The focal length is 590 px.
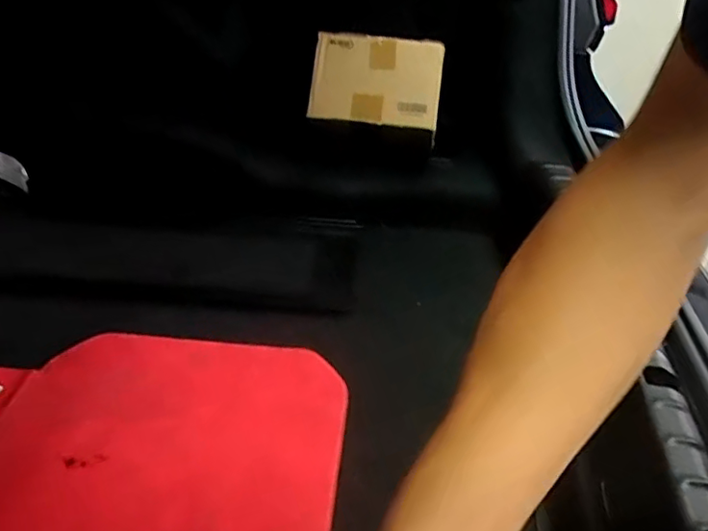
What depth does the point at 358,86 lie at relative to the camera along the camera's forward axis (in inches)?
33.86

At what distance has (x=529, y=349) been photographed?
10.70 inches

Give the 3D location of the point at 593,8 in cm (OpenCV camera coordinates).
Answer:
(34.7, -37.3, 84.0)

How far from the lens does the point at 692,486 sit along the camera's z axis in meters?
0.387

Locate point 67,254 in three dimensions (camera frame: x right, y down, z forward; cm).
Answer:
(-39.8, -1.5, 82.8)

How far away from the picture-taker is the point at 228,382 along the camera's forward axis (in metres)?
0.618

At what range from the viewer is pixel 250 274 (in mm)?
856

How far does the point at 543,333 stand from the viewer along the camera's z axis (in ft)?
0.889

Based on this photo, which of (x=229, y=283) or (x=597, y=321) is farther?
(x=229, y=283)

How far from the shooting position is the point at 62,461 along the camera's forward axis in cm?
55.1

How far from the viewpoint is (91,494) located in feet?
1.728

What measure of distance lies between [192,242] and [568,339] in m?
0.698

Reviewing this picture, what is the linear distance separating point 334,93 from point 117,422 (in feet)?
1.740

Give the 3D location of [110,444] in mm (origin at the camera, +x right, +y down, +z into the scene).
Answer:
(-233, 172, 569)

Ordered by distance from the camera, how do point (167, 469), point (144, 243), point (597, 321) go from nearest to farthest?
point (597, 321), point (167, 469), point (144, 243)

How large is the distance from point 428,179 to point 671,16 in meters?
1.227

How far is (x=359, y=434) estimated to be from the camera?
63.0 centimetres

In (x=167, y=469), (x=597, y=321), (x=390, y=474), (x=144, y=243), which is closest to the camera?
(x=597, y=321)

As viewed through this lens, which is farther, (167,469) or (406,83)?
(406,83)

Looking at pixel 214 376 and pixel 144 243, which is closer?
pixel 214 376

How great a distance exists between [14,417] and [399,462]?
38.8 cm

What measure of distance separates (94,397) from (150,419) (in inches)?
2.76

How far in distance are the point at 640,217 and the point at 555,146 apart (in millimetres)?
818
